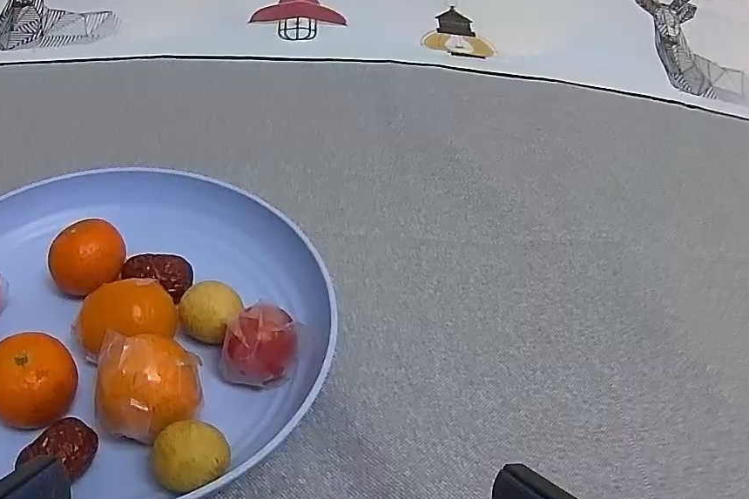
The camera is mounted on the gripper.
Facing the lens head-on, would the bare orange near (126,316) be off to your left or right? Right
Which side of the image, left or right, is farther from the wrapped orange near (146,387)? Right
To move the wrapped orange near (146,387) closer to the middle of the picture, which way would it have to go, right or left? Right
